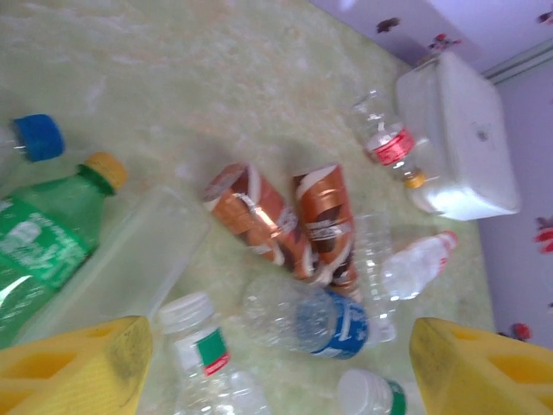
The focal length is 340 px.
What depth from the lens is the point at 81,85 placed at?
286 mm

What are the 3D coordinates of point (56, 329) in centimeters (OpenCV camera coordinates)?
(-12.8, 7.1, 19.6)

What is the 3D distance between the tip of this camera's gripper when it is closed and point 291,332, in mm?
238

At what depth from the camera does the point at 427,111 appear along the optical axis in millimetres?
531

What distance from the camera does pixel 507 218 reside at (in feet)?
2.307

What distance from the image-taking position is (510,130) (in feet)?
2.354

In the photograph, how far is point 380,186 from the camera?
1.693ft

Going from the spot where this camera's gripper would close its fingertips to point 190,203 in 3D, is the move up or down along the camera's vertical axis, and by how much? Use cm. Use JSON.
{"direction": "up", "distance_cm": 3.3}

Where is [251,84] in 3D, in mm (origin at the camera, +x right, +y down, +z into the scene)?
(-30, -146, 403)

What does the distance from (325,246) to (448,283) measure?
0.333 meters

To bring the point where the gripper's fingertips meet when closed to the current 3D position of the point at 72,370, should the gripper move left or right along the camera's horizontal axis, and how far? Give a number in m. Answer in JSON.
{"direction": "left", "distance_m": 0.039}

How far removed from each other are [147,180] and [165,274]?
102 millimetres

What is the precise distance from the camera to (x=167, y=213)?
0.825 ft

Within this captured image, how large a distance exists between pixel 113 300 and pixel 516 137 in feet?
2.648

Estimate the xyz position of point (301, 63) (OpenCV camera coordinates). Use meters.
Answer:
(0.034, -0.198, 0.466)

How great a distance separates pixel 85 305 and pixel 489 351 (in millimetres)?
214

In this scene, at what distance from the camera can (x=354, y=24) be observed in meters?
0.588

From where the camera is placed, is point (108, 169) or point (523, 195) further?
point (523, 195)

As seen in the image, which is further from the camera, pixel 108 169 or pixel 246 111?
pixel 246 111

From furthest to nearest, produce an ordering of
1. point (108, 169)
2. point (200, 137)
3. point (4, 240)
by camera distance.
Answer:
point (200, 137) → point (108, 169) → point (4, 240)

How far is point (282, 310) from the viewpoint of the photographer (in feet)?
1.064

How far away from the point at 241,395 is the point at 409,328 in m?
0.312

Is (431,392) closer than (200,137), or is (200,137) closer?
(431,392)

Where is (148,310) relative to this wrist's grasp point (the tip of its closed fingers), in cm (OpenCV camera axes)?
(-8.8, 4.1, 13.5)

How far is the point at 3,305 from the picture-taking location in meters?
0.186

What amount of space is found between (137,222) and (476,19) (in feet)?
2.192

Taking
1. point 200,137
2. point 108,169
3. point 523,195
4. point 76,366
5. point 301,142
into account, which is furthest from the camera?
point 523,195
